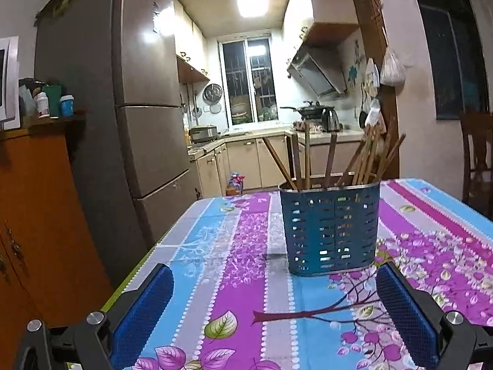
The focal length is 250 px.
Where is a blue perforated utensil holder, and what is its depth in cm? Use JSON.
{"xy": [331, 224], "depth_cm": 35.2}
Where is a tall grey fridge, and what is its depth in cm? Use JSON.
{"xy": [106, 50], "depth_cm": 69.5}
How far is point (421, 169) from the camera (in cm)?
156.2
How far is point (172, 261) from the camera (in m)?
0.463
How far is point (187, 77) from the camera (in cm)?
277.3
